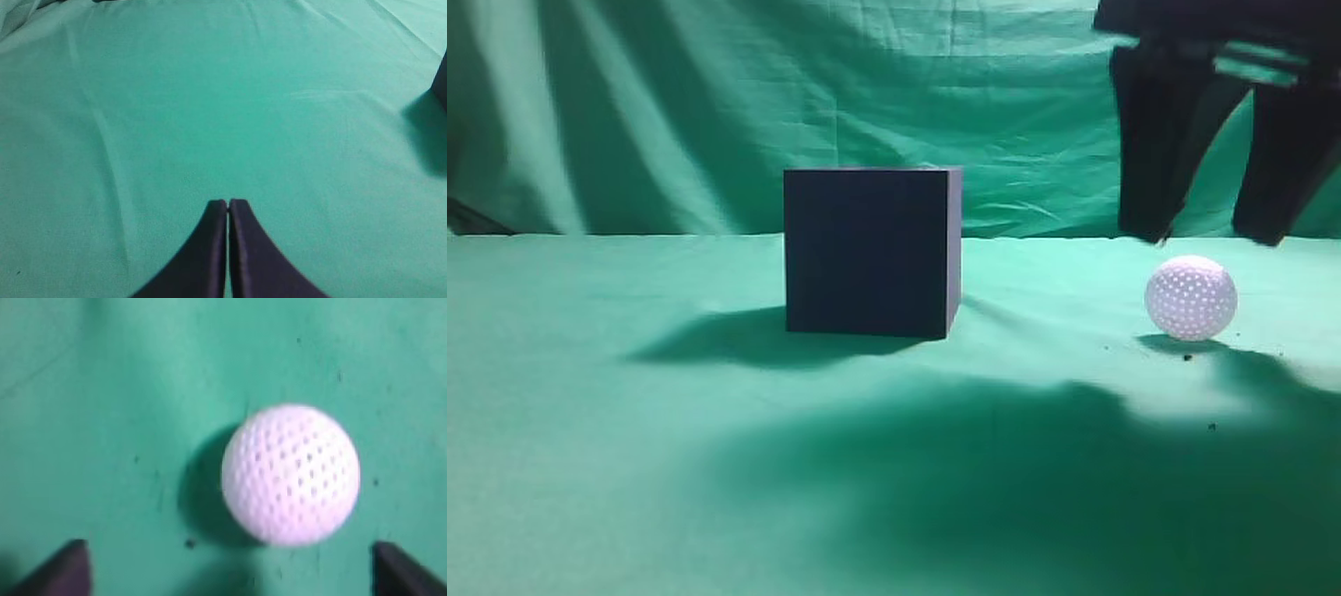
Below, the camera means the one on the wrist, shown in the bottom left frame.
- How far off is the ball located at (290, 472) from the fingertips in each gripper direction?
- 0.7 inches to the right; 0.1 inches up; 1.0 inches forward
